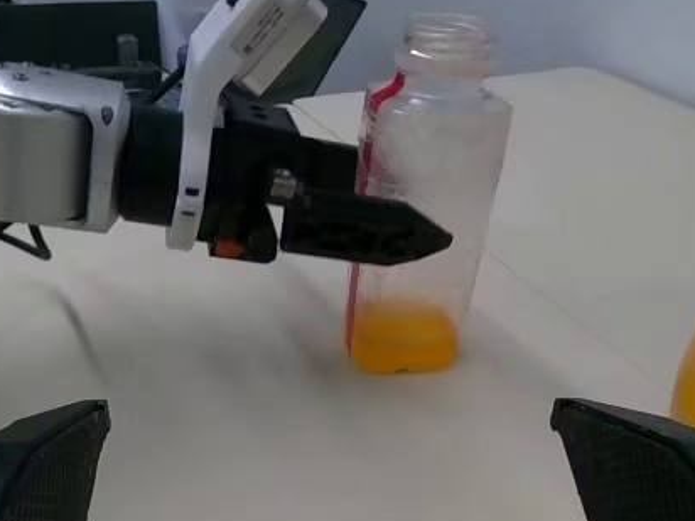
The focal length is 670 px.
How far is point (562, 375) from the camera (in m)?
0.335
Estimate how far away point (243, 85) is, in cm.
25.0
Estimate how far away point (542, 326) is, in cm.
36.9
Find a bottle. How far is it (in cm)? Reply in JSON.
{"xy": [422, 155], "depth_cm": 26.9}
